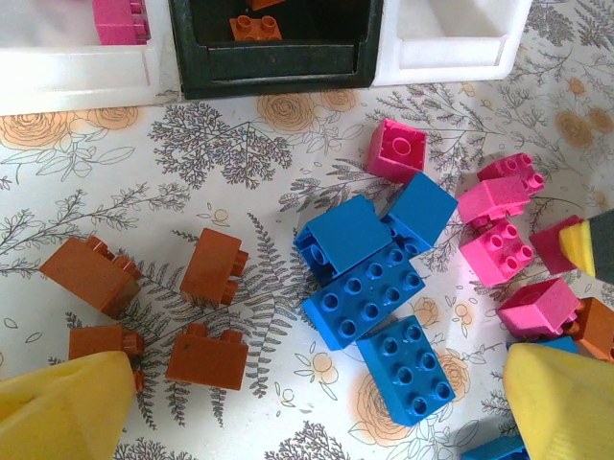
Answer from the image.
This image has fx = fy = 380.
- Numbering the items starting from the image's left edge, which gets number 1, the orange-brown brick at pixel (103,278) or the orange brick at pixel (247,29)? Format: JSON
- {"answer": "the orange-brown brick"}
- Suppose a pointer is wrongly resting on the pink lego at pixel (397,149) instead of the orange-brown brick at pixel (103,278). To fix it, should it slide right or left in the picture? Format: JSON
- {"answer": "left"}
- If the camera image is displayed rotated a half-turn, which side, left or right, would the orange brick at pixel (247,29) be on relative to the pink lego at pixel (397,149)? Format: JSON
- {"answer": "right"}
